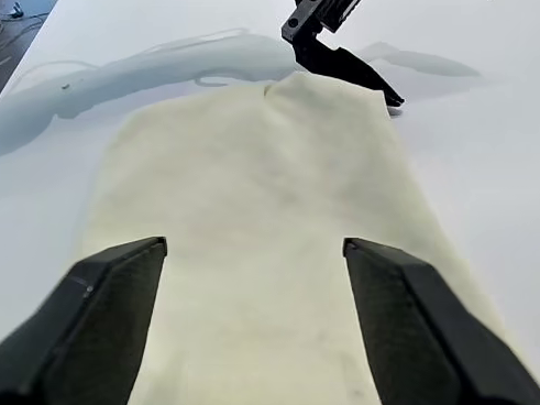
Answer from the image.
<question>What depth would a depth sensor at the camera report for the surface at (100, 258)?
(A) 5.9 inches
(B) 3.0 inches
(C) 1.5 inches</question>
<answer>B</answer>
<question>What depth would a depth sensor at the camera report for the cloth at (259, 227)?
(A) 6.8 inches
(B) 11.5 inches
(C) 2.4 inches
(D) 4.0 inches</question>
<answer>A</answer>
<question>What depth would a depth sensor at the camera report for the surface at (407, 196)?
(A) 1.4 inches
(B) 6.9 inches
(C) 15.2 inches
(D) 3.2 inches</question>
<answer>B</answer>
<question>What depth would a depth sensor at the camera report for the surface at (227, 200)?
(A) 4.5 inches
(B) 7.3 inches</question>
<answer>B</answer>
